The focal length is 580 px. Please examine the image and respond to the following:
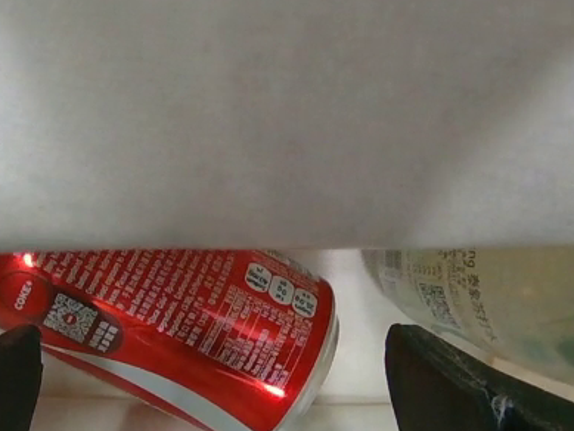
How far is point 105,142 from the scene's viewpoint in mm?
84

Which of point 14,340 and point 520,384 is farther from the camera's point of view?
point 14,340

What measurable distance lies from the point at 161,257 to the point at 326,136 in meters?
0.097

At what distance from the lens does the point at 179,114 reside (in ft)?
0.272

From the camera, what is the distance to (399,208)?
91 mm

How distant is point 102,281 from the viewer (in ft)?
0.537

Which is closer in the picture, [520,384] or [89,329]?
[520,384]

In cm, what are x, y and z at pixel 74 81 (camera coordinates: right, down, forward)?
(-2.9, -1.8, 8.0)

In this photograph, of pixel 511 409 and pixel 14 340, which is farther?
pixel 14 340

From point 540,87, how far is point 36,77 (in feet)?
0.230

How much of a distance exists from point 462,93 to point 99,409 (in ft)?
0.621

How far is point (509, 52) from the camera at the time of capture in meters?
0.084

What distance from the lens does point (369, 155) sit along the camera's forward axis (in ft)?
0.288

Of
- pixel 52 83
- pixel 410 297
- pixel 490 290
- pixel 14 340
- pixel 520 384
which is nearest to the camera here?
pixel 52 83

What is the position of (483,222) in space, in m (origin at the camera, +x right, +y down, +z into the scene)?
(0.030, 0.001, 0.092)

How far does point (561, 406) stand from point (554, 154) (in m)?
0.040

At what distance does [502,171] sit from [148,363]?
0.119 meters

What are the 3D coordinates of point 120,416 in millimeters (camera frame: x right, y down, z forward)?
(-66, 79, 219)

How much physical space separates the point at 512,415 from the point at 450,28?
0.057 meters

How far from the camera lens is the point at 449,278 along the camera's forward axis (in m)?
0.179

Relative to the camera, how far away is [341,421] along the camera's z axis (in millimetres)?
238

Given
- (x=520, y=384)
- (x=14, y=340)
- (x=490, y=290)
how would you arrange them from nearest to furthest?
(x=520, y=384) < (x=14, y=340) < (x=490, y=290)

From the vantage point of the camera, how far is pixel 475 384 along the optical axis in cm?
10.1
